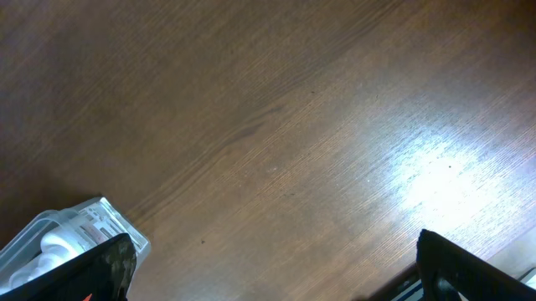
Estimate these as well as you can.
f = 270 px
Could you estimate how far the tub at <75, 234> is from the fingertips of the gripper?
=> 30.5 centimetres
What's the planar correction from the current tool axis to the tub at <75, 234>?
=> left by 21.5 centimetres / down by 14.2 centimetres
